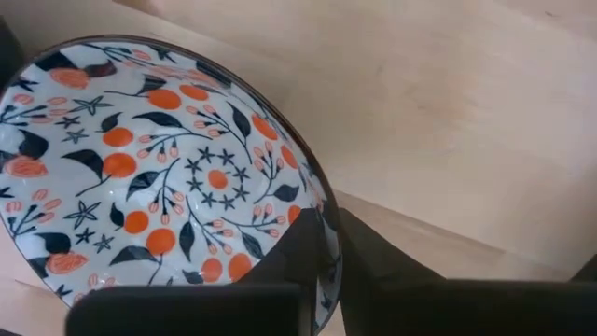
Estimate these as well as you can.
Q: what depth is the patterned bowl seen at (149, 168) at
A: It's roughly 142 millimetres from the lens.
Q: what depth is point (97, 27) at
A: It's roughly 118 millimetres from the lens.
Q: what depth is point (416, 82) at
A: It's roughly 118 millimetres from the lens.
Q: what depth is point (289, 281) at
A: It's roughly 57 millimetres from the lens.
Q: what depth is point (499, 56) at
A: It's roughly 112 millimetres from the lens.
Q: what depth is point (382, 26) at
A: It's roughly 111 millimetres from the lens.
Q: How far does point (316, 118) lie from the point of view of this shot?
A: Maybe 126 millimetres.
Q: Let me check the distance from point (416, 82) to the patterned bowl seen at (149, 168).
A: About 124 millimetres, straight-line.
